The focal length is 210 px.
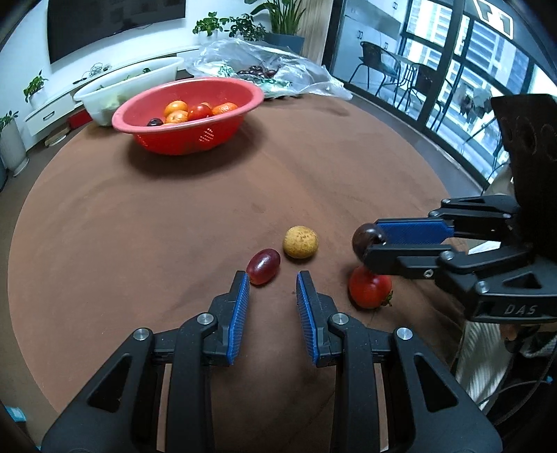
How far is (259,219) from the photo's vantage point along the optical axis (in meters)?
0.18

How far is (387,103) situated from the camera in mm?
1869

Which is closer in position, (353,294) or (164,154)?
(353,294)

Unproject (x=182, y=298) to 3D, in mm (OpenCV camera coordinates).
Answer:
(-62, 52, 134)

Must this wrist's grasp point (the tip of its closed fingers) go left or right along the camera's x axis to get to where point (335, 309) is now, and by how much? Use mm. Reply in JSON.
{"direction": "right", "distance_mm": 28}

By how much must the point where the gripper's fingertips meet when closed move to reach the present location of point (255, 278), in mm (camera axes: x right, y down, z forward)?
(-11, 2, 10)

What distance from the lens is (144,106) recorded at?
9.49 inches

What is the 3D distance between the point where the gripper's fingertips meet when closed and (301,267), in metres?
0.04

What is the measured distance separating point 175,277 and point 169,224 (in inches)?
1.99

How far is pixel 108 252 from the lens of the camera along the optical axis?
0.478 feet

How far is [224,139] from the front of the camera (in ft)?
0.76

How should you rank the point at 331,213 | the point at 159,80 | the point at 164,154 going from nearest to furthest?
the point at 331,213 → the point at 164,154 → the point at 159,80

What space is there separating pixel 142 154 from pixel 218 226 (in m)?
0.16

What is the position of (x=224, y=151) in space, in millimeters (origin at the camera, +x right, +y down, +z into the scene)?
(-56, -86, 242)

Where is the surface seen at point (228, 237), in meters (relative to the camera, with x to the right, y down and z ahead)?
(-0.034, 0.011, 0.169)

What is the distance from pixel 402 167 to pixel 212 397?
0.35 metres

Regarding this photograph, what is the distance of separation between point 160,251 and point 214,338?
0.362ft

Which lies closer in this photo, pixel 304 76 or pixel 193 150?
pixel 193 150

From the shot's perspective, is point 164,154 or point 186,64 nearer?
point 164,154

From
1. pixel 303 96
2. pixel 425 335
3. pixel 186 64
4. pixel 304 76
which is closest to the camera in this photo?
pixel 425 335

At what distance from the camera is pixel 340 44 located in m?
1.94

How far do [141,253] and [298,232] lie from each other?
0.412ft

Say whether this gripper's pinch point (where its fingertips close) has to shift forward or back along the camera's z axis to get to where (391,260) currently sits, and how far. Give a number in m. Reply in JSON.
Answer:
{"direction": "back", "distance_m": 0.026}

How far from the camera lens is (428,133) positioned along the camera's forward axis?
1.64m

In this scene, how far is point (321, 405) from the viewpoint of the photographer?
9.6cm

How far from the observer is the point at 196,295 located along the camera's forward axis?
0.14 meters

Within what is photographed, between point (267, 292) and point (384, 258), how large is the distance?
0.08m
